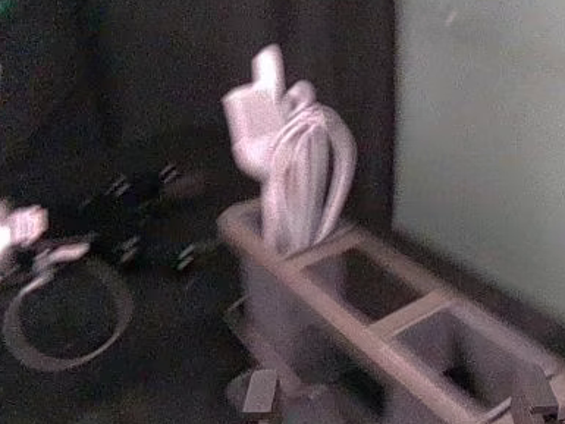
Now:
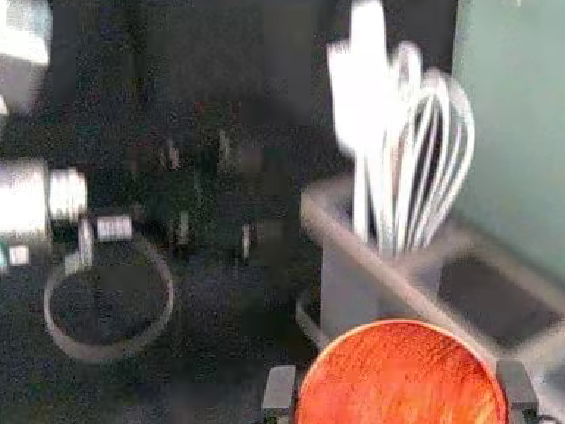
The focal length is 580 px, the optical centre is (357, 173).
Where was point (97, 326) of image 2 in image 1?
[63, 345]
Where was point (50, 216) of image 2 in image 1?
[12, 247]
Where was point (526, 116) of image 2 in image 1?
[465, 133]
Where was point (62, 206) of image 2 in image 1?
[23, 237]
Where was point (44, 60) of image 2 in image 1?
out of view
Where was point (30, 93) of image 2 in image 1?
out of view
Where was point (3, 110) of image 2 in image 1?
out of view
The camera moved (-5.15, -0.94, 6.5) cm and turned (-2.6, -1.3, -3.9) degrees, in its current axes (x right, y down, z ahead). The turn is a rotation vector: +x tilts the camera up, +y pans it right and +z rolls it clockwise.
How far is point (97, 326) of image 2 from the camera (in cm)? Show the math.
Match in image 1: (63, 345)
Lens distortion: small
With the camera's turn undone = (63, 345) rotated by (2.6, 1.3, 3.9) degrees = (73, 296)
Shift in y = 296 - 326 = -30 px
Pixels from centre = 296 - 173 = 123 px
Depth = (focal length × move down - pixels from centre × move ahead) / shift = (580 × (-0.94) - 123 × 6.5) / (-30) = (-545.2 - 799.5) / (-30) = -1344.7 / (-30) = 44.8 cm
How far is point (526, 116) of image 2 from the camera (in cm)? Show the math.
Match in image 1: (465, 133)
Lens distortion: small
With the camera's turn undone = (465, 133) rotated by (2.6, 1.3, 3.9) degrees = (483, 114)
Shift in x = 483 - 526 = -43 px
Pixels from centre = 483 - 357 = 126 px
Depth = (focal length × move right - pixels from centre × move ahead) / shift = (580 × (-5.15) - 126 × 6.5) / (-43) = (-2987 - 819) / (-43) = -3806 / (-43) = 88.5 cm
